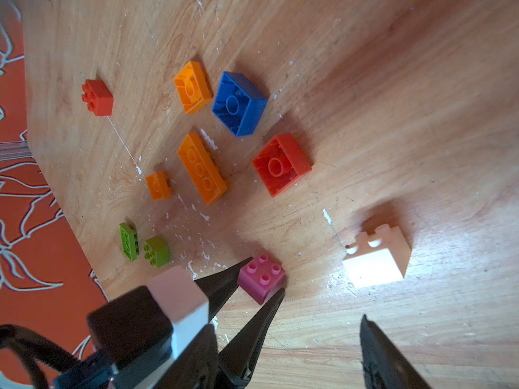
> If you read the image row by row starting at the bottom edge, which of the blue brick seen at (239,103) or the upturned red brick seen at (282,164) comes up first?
the upturned red brick
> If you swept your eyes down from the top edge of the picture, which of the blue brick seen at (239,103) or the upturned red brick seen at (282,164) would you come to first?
the blue brick
